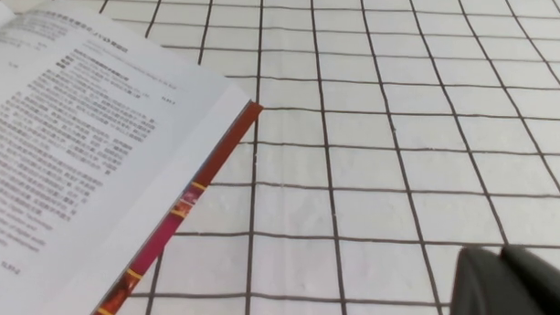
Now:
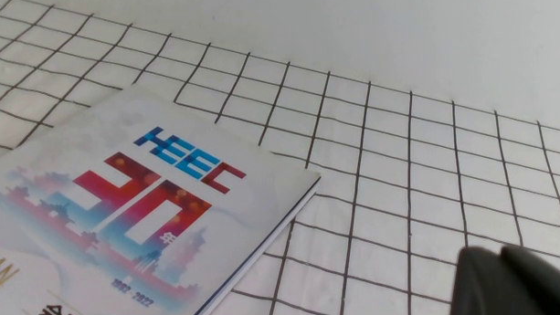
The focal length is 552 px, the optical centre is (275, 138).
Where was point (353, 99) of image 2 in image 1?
[296, 3]
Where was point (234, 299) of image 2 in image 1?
[201, 243]
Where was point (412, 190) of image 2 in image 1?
[384, 84]
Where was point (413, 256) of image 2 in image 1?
[402, 151]
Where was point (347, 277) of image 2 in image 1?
[333, 189]
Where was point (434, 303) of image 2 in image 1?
[439, 196]
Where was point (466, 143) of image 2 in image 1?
[432, 26]
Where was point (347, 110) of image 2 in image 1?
[292, 17]
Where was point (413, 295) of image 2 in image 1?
[413, 193]
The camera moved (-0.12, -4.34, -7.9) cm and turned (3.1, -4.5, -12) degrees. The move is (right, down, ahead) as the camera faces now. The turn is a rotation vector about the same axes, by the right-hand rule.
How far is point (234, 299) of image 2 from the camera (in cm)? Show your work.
In image 1: (201, 243)
Lens distortion: small
Without the rotation = (201, 243) rotated by (-3.1, 4.5, 12) degrees = (221, 260)
Disparity in y = 260 - 299 = -39 px
Pixels from centre = 260 - 138 = 122 px
Depth = (focal length * move down - pixels from centre * move ahead) / disparity = (552 * (-4.34) - 122 * (-7.9)) / (-39) = (-2395.68 - (-963.8)) / (-39) = -1431.88 / (-39) = 36.7 cm
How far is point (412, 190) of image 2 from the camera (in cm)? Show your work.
In image 1: (384, 84)
Lens distortion: small
Without the rotation = (384, 84) rotated by (-3.1, 4.5, 12) degrees = (435, 142)
Disparity in y = 142 - 190 = -48 px
Pixels from centre = 142 - 138 = 4 px
Depth = (focal length * move down - pixels from centre * move ahead) / disparity = (552 * (-4.34) - 4 * (-7.9)) / (-48) = (-2395.68 - (-31.6)) / (-48) = -2364.08 / (-48) = 49.3 cm
